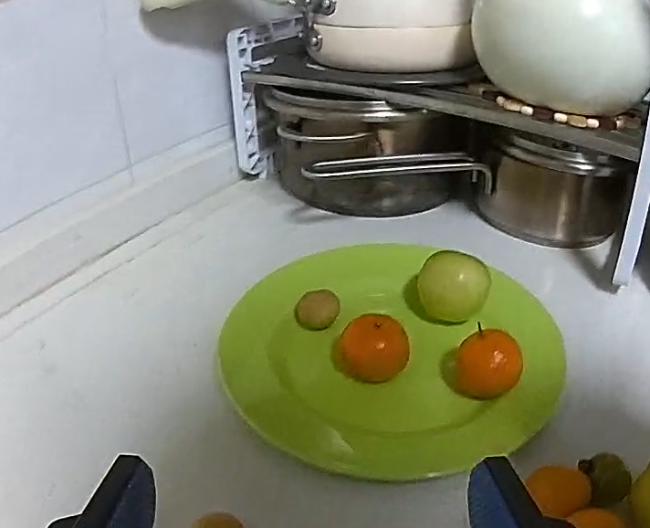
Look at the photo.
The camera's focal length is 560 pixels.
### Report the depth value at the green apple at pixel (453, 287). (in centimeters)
36.2 centimeters.

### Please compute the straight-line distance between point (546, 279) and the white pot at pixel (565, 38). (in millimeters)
195 millimeters.

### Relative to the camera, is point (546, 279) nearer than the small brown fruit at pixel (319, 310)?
No.

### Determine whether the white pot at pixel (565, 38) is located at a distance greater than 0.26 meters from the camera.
Yes.

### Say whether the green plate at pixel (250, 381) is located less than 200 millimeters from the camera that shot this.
No.

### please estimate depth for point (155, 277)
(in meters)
0.457 meters.

